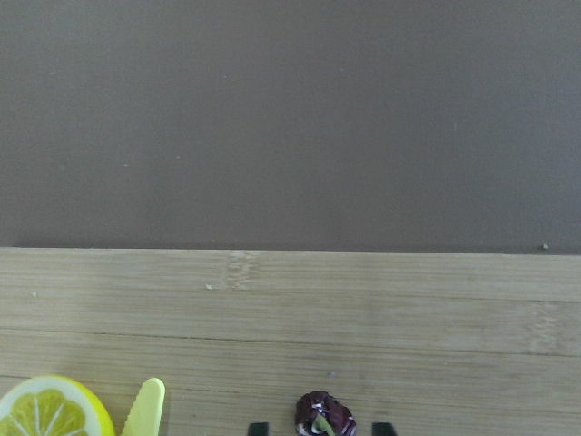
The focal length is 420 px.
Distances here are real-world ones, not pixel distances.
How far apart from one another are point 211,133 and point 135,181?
0.050m

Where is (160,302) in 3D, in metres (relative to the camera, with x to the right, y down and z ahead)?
(-0.062, 0.039, 0.201)

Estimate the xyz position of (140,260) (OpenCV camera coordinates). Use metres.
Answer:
(-0.074, 0.019, 0.207)

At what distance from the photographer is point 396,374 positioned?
0.182 m

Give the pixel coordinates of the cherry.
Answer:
(324, 415)

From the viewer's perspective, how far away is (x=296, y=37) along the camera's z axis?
0.242 meters

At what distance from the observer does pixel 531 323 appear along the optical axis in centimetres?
18.0

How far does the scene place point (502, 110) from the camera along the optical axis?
0.218 m

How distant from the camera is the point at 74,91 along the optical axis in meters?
0.253

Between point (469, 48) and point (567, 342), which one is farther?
point (469, 48)

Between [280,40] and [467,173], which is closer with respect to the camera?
[467,173]

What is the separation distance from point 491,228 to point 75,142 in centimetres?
23.2

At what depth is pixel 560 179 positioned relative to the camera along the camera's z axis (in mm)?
208

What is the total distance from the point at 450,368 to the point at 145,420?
0.132 meters

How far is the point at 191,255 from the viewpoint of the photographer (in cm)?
20.5

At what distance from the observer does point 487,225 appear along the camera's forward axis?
207mm

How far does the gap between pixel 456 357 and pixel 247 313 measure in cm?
9.3

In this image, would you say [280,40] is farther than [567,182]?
Yes
